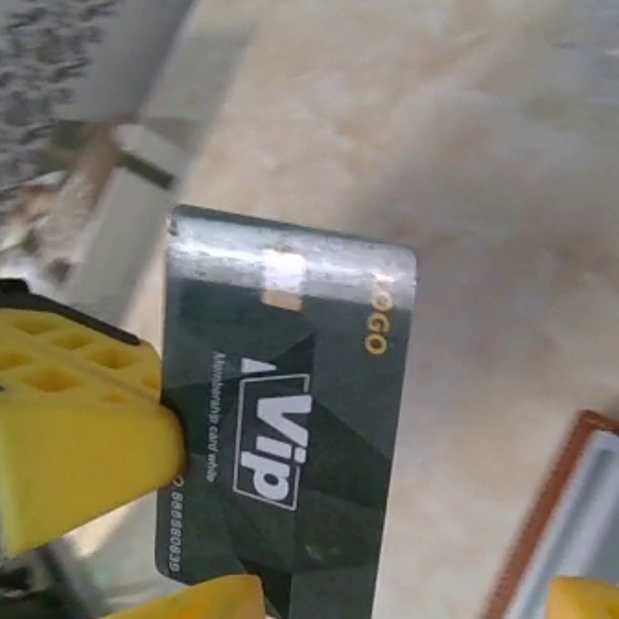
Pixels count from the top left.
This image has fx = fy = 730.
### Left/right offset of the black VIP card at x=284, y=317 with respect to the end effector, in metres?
Left by 0.023m.

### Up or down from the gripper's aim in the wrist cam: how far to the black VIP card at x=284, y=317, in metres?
Up by 0.014m.

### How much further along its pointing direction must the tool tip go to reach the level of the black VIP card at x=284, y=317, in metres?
0.061m.

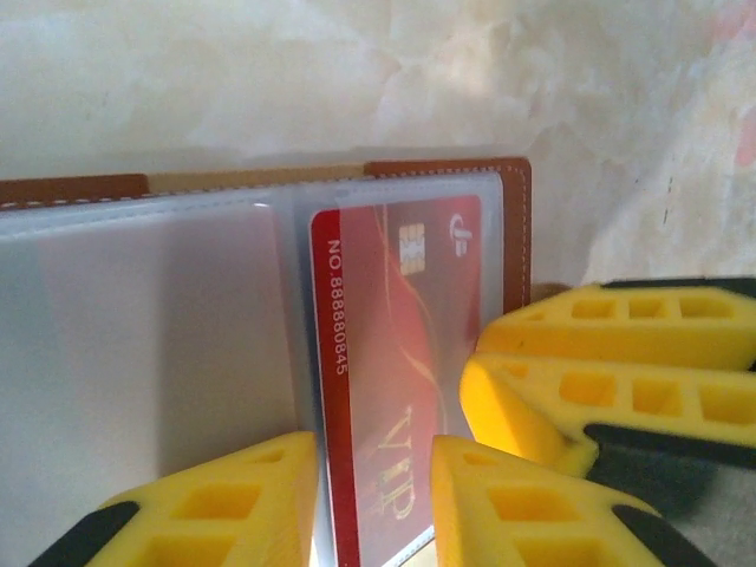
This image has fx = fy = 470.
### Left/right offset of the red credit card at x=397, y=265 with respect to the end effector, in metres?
Right by 0.005m.

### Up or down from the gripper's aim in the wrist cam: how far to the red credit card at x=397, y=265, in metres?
Up by 0.031m.

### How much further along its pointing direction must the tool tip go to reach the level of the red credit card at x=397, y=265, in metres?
0.025m.

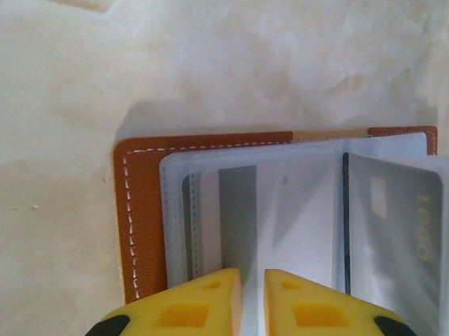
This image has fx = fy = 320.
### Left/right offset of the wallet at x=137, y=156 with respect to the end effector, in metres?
Left by 0.029m.

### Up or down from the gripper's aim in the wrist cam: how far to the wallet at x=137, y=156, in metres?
Up by 0.039m.

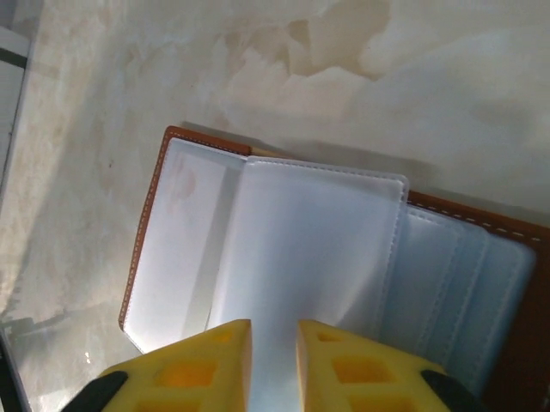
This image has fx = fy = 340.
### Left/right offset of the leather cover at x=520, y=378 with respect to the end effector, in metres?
Right by 0.051m.

